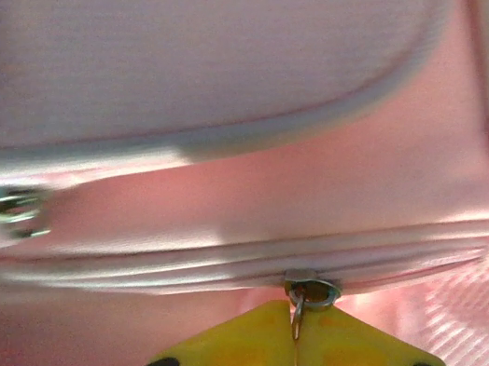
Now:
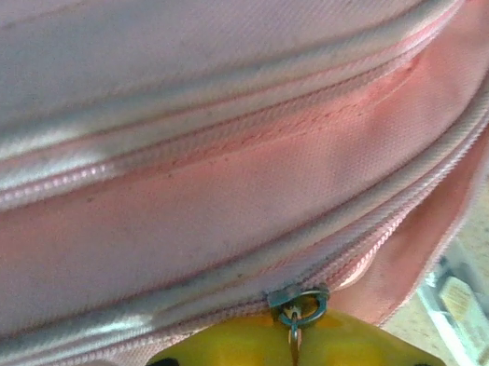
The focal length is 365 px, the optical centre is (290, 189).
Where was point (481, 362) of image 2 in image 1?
out of view
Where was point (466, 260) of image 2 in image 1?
out of view
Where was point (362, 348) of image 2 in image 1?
on the gripper
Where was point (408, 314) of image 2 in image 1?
out of view
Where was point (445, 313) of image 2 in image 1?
out of view
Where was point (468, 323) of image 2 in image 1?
out of view
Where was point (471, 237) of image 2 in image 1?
out of view
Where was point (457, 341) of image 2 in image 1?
out of view
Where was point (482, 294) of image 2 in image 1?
out of view
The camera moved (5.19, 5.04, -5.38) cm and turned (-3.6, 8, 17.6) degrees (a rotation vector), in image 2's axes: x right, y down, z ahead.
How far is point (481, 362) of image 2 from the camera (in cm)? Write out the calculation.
Same point in image 1: out of view, so can't triangulate
Estimated depth ≈ 26.0 cm
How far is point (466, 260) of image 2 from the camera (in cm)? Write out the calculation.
Same point in image 1: out of view, so can't triangulate
Estimated depth ≈ 25.9 cm
